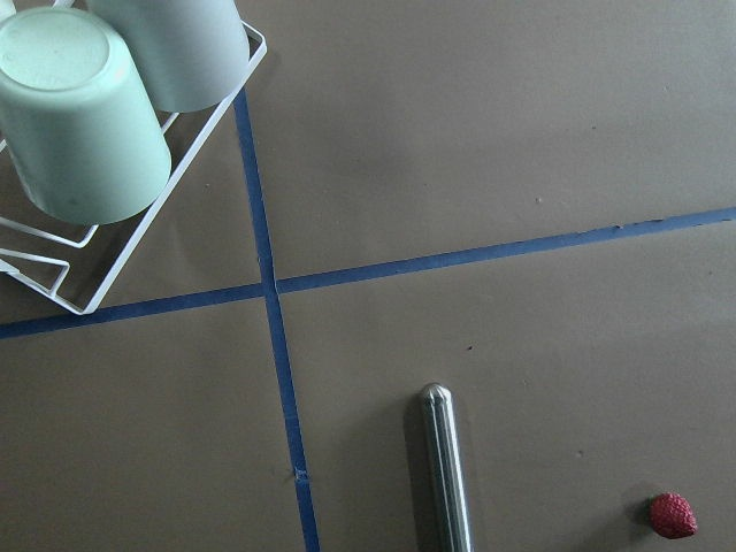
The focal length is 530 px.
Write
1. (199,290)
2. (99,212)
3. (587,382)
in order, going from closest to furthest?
1. (99,212)
2. (199,290)
3. (587,382)

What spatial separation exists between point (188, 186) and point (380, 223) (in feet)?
0.447

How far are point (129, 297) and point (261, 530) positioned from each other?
18.5 cm

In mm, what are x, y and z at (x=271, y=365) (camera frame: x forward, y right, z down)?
(374, -68, 60)

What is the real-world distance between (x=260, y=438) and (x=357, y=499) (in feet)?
0.265

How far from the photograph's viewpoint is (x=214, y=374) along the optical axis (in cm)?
37.0

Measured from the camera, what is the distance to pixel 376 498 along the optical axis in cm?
38.0

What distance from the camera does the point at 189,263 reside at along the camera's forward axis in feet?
1.215

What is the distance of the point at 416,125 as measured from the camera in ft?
1.278

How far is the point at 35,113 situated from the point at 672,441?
0.453 metres

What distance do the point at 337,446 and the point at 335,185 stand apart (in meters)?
0.185

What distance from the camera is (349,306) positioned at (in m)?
0.381

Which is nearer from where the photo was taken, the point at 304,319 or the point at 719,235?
the point at 304,319

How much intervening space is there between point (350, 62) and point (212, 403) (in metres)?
0.260

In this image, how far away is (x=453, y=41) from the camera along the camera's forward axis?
394 mm

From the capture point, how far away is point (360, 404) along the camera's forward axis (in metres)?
0.380

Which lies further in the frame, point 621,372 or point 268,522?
point 621,372

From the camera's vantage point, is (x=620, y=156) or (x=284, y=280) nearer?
(x=284, y=280)

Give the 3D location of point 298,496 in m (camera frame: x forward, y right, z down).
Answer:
(0.374, -0.049, 0.152)

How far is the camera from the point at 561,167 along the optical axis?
1.313 feet

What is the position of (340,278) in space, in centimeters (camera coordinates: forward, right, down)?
(38.2, -2.0, 0.0)

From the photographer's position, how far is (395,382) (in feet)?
1.258

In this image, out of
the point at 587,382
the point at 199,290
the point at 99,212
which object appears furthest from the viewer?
the point at 587,382
